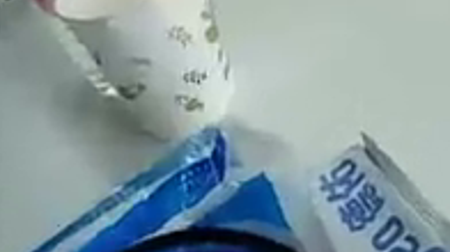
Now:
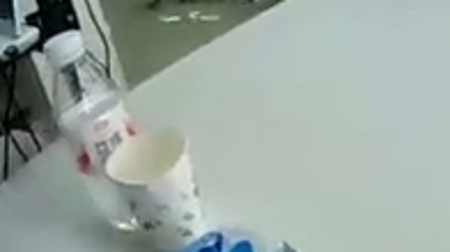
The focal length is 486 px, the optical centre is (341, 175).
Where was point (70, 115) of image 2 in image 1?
out of view
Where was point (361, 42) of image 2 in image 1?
out of view
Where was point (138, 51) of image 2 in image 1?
out of view
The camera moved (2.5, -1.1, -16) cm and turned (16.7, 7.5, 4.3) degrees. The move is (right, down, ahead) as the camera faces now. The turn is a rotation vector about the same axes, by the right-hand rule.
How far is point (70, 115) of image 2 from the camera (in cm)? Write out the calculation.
Same point in image 1: out of view, so can't triangulate
Depth: about 32.9 cm
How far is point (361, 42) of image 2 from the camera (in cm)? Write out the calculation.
Same point in image 1: out of view, so can't triangulate
Depth: about 66.8 cm
